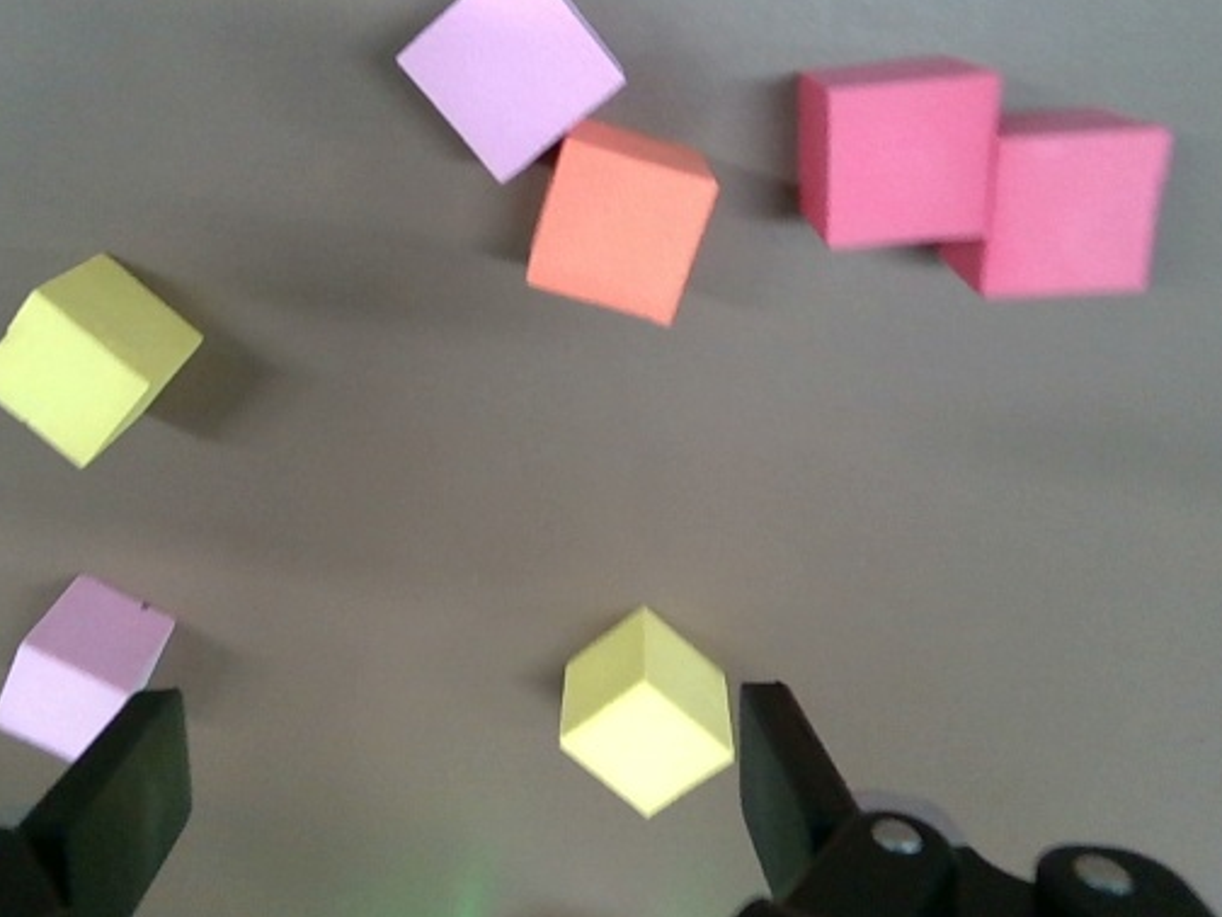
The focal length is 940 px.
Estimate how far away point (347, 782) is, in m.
0.566
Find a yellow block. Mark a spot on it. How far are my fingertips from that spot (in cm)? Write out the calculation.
Where the fingertips would meet: at (465, 699), depth ≈ 16.4 cm
Yellow block: at (646, 707), depth ≈ 45.0 cm
Forward = object depth - fingertip depth = 45.0 - 16.4 = 28.6 cm
Right of the fingertips ≈ 6.8 cm
Down from the fingertips ≈ 10.8 cm
Straight-line distance = √(forward² + right² + down²) = √(28.6² + 6.8² + 10.8²) = 31.3 cm
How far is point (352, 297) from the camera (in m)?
0.446
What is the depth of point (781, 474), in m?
0.458
